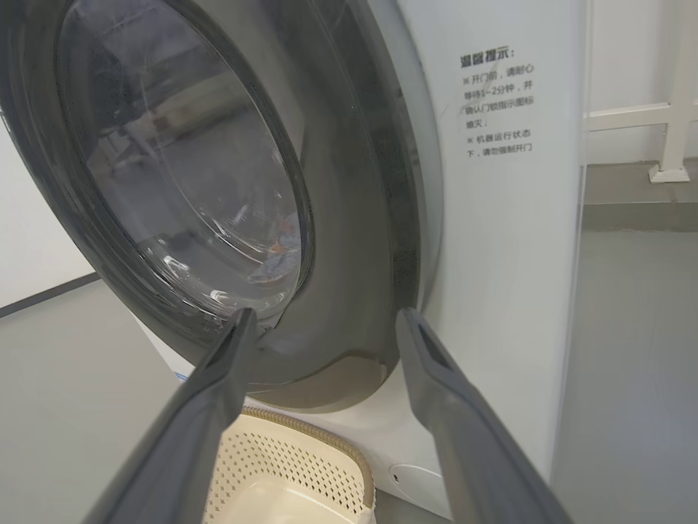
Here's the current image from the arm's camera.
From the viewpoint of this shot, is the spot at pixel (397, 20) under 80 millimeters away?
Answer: no
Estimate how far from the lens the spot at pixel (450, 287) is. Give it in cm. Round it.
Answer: 22 centimeters
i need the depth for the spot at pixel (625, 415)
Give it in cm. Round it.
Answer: 51 centimeters
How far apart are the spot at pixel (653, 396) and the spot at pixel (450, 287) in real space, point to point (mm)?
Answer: 503 millimeters
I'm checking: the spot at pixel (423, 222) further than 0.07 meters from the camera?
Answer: yes
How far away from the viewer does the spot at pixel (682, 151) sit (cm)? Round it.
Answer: 78 centimeters
